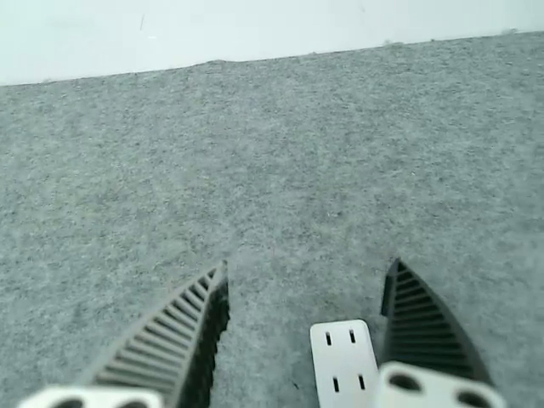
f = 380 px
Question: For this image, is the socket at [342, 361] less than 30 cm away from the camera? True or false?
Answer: True.

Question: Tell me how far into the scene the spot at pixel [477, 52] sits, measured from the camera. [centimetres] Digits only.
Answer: 34.6

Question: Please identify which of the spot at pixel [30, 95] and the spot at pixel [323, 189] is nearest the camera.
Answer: spot at pixel [323, 189]

